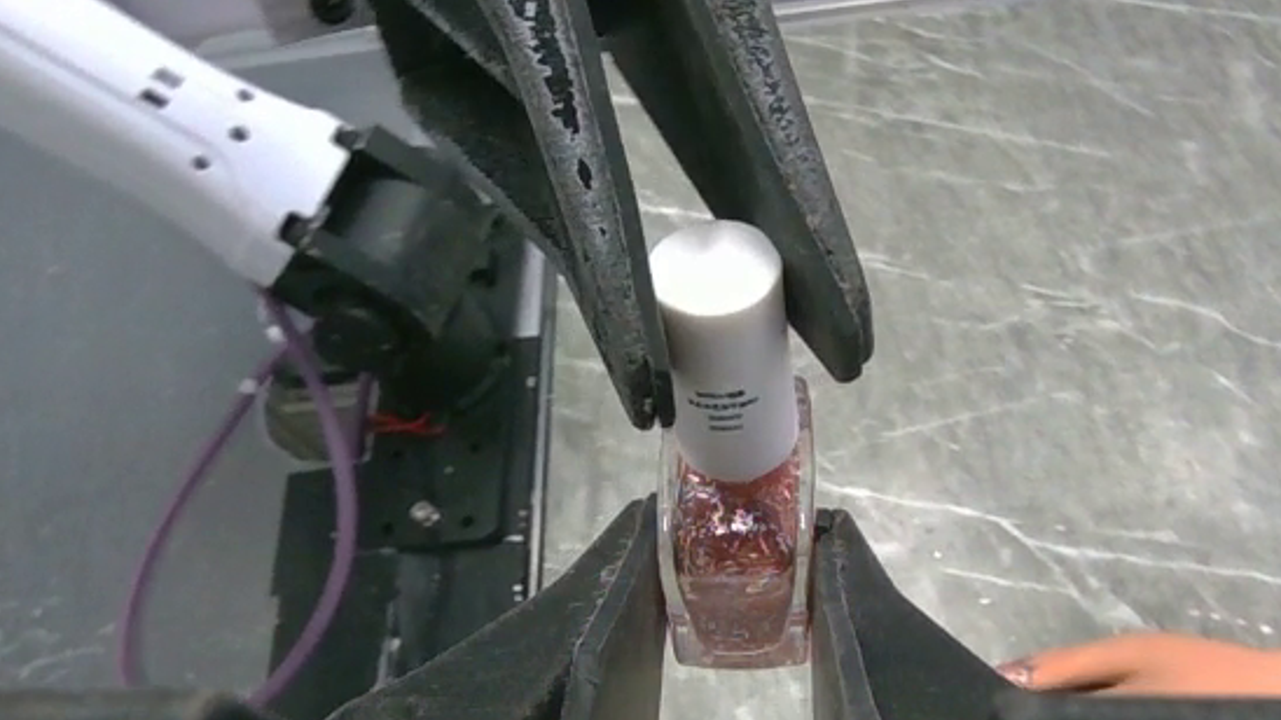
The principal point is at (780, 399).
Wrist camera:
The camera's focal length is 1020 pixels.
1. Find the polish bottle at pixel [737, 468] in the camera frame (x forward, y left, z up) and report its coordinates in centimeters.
(12.6, 0.5, -0.9)
